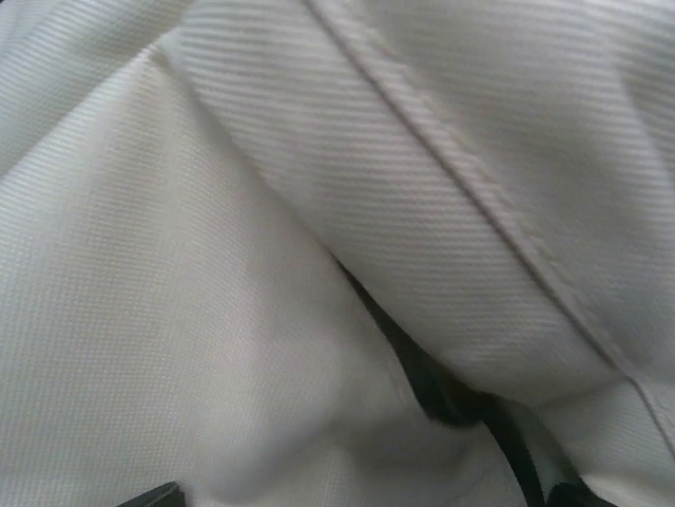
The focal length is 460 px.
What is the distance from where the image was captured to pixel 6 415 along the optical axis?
0.08 metres

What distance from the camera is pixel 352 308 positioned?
0.09m

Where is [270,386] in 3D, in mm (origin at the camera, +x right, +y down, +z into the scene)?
(-12, 23, 81)

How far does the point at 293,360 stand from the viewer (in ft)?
0.27

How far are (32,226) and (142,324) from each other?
2.4cm

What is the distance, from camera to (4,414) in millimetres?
81

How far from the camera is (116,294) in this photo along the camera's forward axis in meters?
0.08

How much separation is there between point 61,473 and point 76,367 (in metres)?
0.02

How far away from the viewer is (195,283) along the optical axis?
8.2 cm

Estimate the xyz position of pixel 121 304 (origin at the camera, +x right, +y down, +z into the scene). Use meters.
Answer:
(-0.038, 0.009, 0.081)

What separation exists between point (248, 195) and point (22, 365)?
4.8 cm

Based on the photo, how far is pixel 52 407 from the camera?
8.2 centimetres

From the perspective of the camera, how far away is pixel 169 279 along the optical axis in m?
0.08

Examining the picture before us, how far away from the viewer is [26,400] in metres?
0.08

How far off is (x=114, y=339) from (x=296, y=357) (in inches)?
1.26

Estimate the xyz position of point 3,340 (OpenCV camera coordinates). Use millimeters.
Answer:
(-56, 15, 78)

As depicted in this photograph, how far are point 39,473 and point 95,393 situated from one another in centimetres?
2.1

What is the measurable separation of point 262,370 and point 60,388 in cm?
3.5
